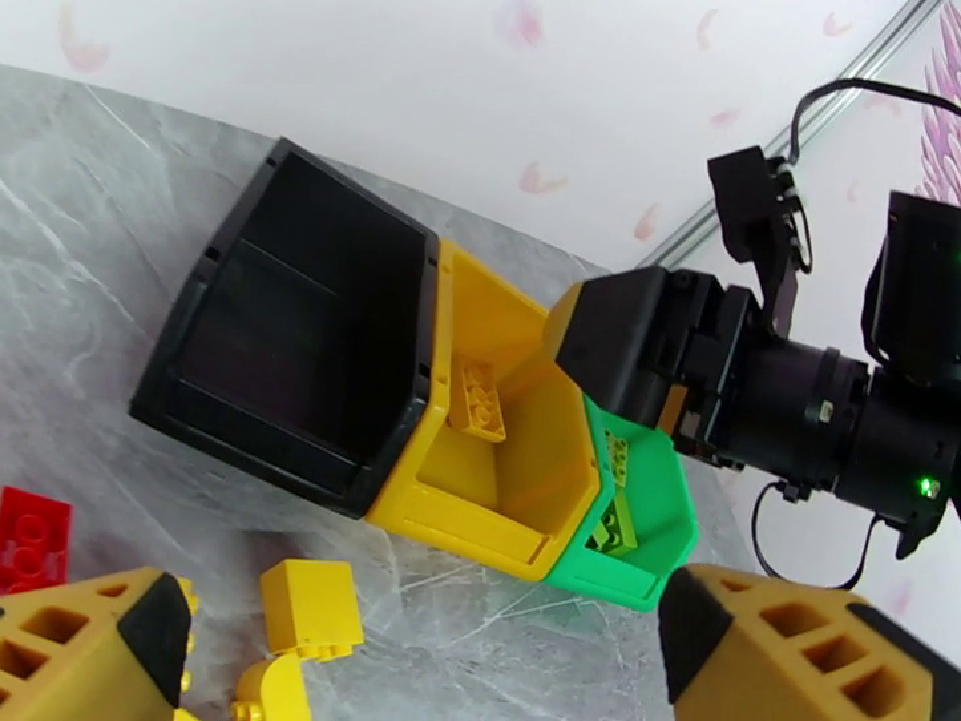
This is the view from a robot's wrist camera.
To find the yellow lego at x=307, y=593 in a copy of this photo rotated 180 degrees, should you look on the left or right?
Right
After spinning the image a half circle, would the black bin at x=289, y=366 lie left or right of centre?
Right
